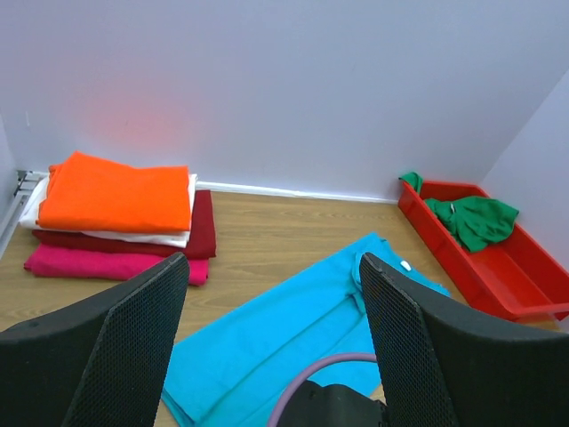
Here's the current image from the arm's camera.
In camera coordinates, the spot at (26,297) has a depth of 20.1in.
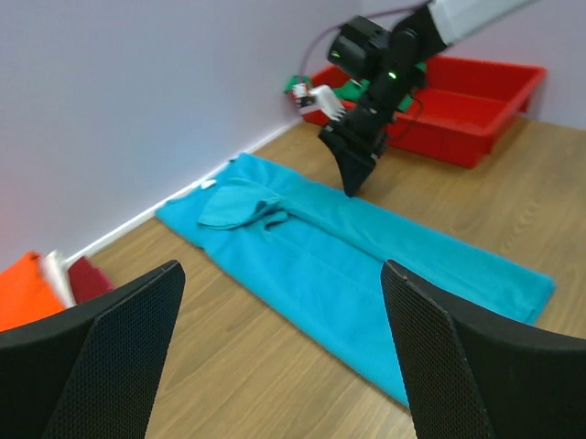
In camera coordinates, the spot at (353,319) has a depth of 17.3in.
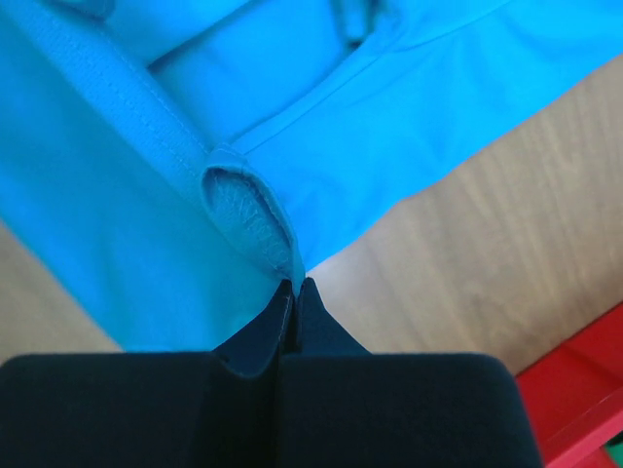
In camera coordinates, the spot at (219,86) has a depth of 8.0in.
